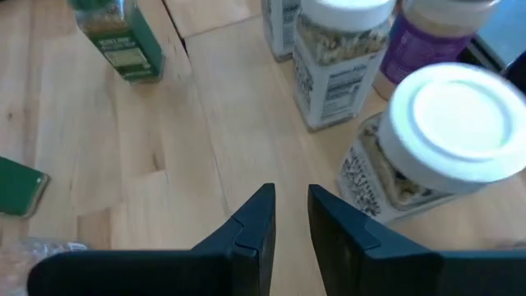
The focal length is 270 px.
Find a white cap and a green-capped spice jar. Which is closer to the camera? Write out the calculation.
White cap: pixel (452, 132), depth: about 8.4 cm
Green-capped spice jar: pixel (112, 23), depth: about 22.7 cm
Comparison: 8.4 < 22.7
Closer: white cap
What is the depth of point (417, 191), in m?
0.100
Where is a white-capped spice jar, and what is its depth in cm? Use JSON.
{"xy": [283, 13], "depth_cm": 19.2}
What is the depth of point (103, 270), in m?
0.035
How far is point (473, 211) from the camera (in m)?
0.173
